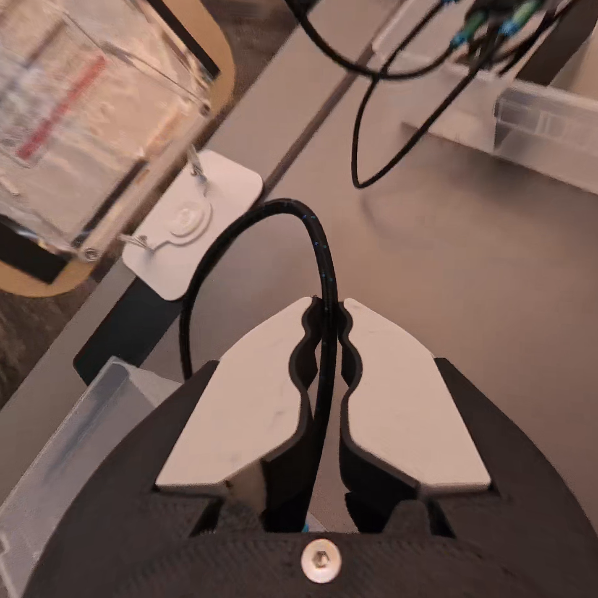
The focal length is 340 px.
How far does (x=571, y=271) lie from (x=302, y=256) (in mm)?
288

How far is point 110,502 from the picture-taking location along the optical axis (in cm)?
6.2

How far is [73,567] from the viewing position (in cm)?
5.3

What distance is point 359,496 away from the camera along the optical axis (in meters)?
0.071

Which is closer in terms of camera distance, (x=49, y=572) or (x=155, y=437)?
(x=49, y=572)

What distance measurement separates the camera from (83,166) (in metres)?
0.360

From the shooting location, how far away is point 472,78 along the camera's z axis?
28.1cm

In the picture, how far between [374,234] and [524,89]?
186 millimetres

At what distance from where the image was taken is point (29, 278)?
368 millimetres

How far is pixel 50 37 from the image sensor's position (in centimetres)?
32.6

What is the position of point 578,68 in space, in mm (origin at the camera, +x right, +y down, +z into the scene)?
(315, -258, 371)

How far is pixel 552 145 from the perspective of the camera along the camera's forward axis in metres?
0.311

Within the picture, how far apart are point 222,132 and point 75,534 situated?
624 mm

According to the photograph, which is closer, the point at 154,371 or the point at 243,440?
the point at 243,440

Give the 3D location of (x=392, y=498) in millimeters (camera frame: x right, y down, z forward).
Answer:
(19, 40, 63)

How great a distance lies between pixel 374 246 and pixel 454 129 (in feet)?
0.519

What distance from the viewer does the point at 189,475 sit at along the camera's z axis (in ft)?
0.216

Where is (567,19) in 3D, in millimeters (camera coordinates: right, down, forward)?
(259, -266, 321)

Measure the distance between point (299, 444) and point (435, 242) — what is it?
349 mm

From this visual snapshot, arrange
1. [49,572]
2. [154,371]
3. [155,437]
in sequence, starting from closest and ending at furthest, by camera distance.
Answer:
[49,572] < [155,437] < [154,371]

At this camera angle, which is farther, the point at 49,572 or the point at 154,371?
the point at 154,371

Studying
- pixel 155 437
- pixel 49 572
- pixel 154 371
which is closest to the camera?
pixel 49 572

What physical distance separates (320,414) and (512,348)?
0.823ft
